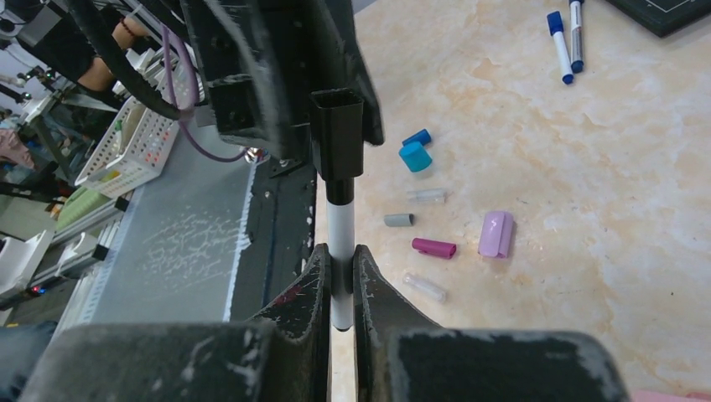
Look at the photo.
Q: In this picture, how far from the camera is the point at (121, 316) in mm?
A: About 569 mm
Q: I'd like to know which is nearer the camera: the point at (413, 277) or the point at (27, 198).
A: The point at (413, 277)
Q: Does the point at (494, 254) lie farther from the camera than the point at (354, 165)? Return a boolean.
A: True
